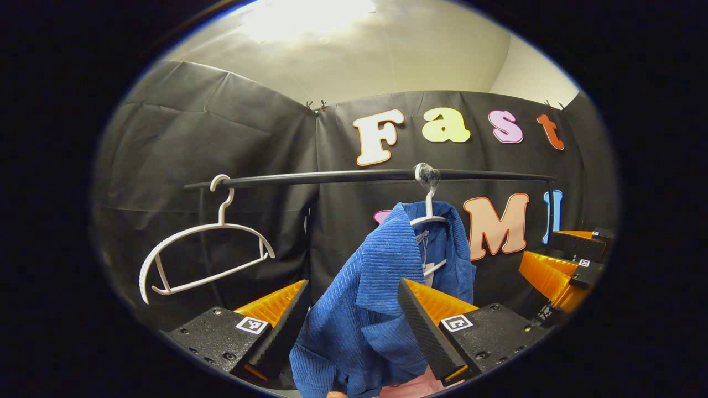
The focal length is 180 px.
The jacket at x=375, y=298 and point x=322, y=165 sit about 83.5cm from each other.
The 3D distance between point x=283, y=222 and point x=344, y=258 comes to 33.1cm.
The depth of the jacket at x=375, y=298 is 12.3cm.
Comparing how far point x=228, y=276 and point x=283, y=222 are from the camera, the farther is point x=283, y=222.
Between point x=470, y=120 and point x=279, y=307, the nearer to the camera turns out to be point x=279, y=307.
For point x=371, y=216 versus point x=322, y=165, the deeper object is point x=322, y=165.
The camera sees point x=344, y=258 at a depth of 77.3cm.
